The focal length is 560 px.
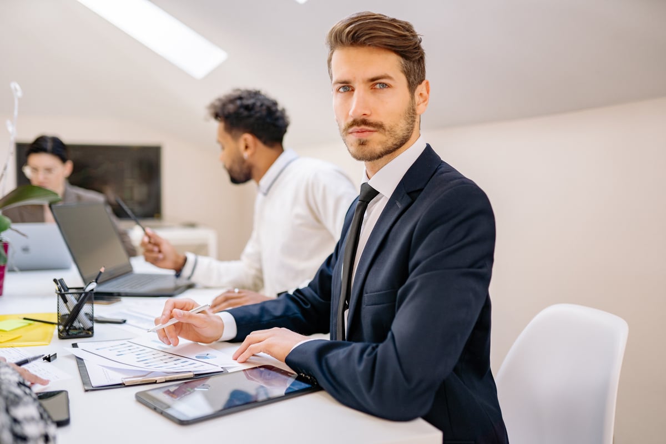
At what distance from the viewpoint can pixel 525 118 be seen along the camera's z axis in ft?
6.85

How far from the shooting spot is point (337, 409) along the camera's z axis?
892 mm

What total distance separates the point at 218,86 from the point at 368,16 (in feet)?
8.60

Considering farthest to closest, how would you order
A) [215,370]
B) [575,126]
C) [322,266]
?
[575,126]
[322,266]
[215,370]

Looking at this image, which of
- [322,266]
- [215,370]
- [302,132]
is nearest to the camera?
[215,370]

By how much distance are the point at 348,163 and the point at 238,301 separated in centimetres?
192

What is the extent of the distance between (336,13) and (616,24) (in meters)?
1.06

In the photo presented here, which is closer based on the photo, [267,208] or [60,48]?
[267,208]

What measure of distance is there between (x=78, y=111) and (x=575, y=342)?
4665 mm

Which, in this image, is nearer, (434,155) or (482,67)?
(434,155)

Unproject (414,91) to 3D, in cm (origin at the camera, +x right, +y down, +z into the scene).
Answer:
(18, -28, 121)

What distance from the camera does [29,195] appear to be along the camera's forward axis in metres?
1.81

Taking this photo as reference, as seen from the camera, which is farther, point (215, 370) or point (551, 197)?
point (551, 197)

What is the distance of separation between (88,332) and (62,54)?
3627 millimetres

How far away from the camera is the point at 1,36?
405cm

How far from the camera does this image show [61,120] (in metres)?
4.77

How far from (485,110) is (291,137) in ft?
6.75

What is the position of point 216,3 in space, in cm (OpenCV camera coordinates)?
(-54, -102, 260)

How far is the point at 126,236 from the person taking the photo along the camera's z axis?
2979mm

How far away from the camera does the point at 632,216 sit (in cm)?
170

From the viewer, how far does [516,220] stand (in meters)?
2.12

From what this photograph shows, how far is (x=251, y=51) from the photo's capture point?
2920 mm

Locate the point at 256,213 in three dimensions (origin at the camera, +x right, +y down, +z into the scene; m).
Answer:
(-0.34, -0.04, 2.46)
